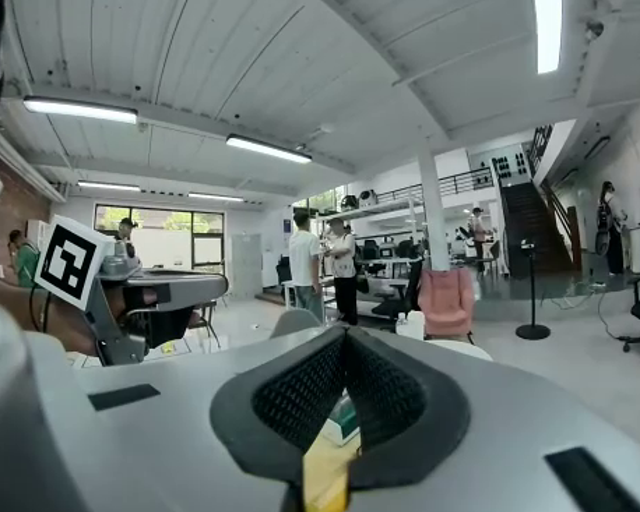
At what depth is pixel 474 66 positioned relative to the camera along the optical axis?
123.7 centimetres

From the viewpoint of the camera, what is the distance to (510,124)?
73.15 inches

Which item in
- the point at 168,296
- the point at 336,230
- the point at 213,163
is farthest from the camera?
the point at 213,163

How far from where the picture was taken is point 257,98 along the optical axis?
6.381ft

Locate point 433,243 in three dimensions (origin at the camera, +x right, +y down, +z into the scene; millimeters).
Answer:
(1695, -157, 2901)

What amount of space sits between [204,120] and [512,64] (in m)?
3.53

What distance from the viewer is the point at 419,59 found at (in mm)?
1310

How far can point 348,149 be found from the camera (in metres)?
3.29

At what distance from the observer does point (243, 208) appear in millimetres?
6020

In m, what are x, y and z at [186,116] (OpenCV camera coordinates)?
(-1.653, -1.593, 2.033)

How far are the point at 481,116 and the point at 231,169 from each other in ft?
14.51

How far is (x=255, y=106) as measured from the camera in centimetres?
208.8

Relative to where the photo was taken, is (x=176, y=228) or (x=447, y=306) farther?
(x=176, y=228)

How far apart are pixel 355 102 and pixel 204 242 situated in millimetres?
5473

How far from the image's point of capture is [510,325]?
2.12 meters

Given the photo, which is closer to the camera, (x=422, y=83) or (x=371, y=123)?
(x=422, y=83)

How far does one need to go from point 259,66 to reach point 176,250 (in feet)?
18.05

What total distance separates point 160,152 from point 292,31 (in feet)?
9.84

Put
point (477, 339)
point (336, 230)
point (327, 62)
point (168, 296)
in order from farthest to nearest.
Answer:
1. point (336, 230)
2. point (477, 339)
3. point (327, 62)
4. point (168, 296)

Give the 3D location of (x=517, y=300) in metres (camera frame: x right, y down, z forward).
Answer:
(2.661, 0.715, 2.205)

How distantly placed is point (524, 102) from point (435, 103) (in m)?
1.27

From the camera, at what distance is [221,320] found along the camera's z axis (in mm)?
4280
